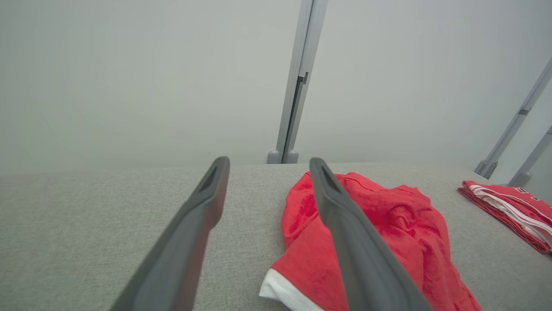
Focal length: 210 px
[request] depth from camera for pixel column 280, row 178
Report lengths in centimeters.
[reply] 37.1 cm
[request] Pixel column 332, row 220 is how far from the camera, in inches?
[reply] 3.1 in
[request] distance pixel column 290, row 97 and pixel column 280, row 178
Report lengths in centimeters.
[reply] 33.5 cm
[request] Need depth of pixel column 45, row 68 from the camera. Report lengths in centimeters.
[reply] 44.8 cm
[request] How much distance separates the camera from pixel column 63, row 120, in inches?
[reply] 20.2 in
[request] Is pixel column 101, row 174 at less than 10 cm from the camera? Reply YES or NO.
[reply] NO
